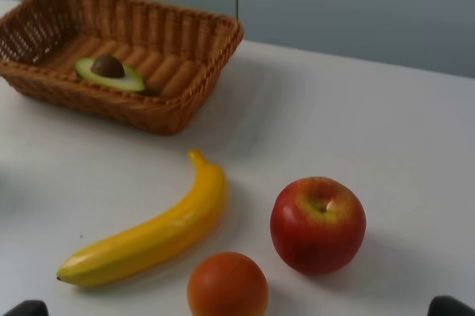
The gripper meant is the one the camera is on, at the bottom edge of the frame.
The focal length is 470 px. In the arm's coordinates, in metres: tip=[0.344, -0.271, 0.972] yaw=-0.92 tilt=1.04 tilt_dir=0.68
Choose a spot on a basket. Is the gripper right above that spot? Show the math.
Basket: pixel (182, 109)
Spot straight below the gripper: below the picture
Error right in the picture ≈ -0.055 m
Error up in the picture ≈ 0.322 m
Picture right, in the arm's axes = (cos(yaw), sin(yaw)) = (cos(-0.92), sin(-0.92)) = (0.606, -0.796)
Picture up, in the arm's axes = (-sin(yaw), cos(yaw)) = (0.796, 0.606)
Move = error right × picture right + error up × picture up = -0.055 × (0.606, -0.796) + 0.322 × (0.796, 0.606) = (0.223, 0.239) m
Goal = tip + move = (0.344, -0.271) + (0.223, 0.239) = (0.567, -0.032) m
Distance to move = √(0.223² + 0.239²) = 0.327 m
Lined up (within 0.02 m)? 0.327 ≥ 0.02, so no
